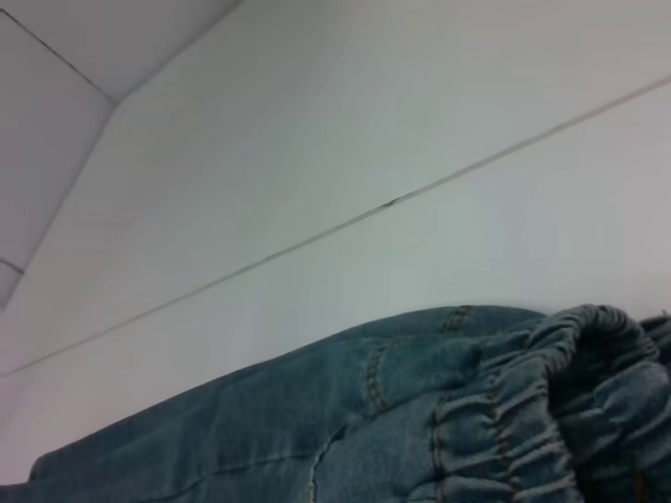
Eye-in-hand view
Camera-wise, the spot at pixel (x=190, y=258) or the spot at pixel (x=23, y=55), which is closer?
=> the spot at pixel (x=190, y=258)
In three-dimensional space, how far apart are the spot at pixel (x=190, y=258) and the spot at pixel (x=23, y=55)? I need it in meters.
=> 0.678 meters
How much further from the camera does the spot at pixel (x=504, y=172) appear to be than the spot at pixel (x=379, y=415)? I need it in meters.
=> 0.102 meters
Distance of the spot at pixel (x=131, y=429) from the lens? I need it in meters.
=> 0.461 meters
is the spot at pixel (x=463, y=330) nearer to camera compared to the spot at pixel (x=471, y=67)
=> yes
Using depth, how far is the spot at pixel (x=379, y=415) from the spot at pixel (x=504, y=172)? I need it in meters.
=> 0.170 meters
